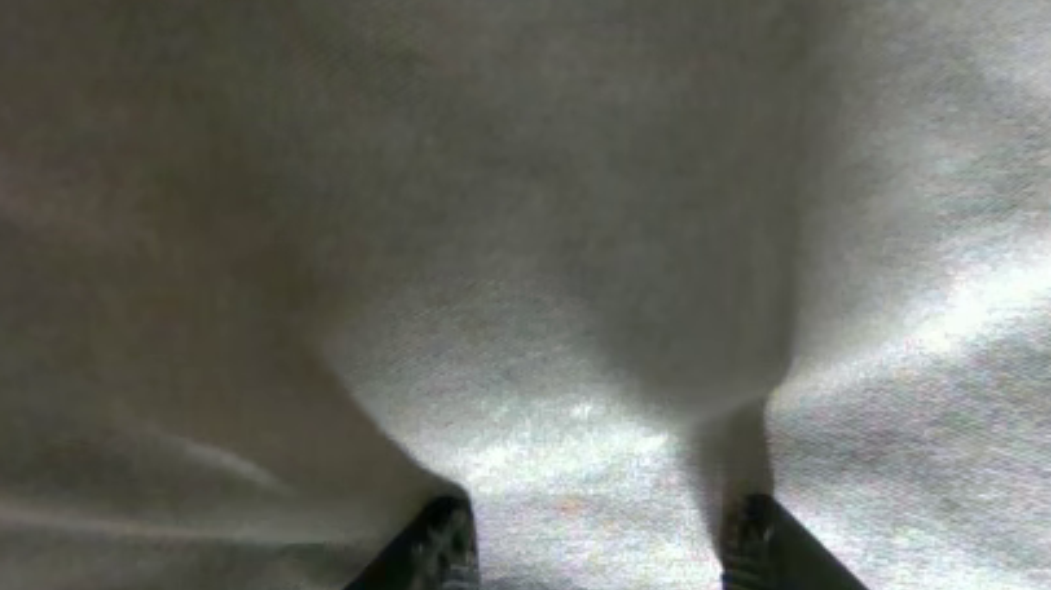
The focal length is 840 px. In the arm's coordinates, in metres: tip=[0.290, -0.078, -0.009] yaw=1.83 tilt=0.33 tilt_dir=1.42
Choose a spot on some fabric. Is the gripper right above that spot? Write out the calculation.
Fabric: pixel (612, 148)
Where the gripper would land: (586, 521)
Gap right in the picture: about 0.004 m
Gap up in the picture: about 0.046 m
Picture right, in the arm's axes = (cos(yaw), sin(yaw)) = (cos(1.83), sin(1.83)) = (-0.256, 0.967)
Picture up, in the arm's axes = (-sin(yaw), cos(yaw)) = (-0.967, -0.256)
Move = gap right * picture right + gap up * picture up = 0.004 * (-0.256, 0.967) + 0.046 * (-0.967, -0.256) = (-0.046, -0.008) m
New position = tip + move = (0.290, -0.078) + (-0.046, -0.008) = (0.244, -0.086) m
Distance to move = sqrt((-0.046)^2 + (-0.008)^2) = 0.047 m
Lined up (within 0.02 m)? 0.047 >= 0.02, so no
